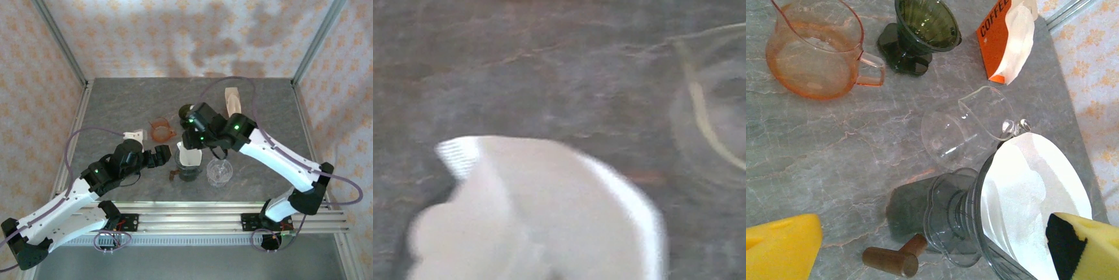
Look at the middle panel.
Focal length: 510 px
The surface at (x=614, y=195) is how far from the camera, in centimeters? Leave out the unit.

17.2

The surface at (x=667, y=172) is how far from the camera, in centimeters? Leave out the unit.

34.8

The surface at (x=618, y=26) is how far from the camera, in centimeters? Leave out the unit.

36.3

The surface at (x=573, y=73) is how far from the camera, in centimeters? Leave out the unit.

36.5

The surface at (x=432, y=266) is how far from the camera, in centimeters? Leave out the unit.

17.1

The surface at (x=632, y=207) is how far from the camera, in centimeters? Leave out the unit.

17.1

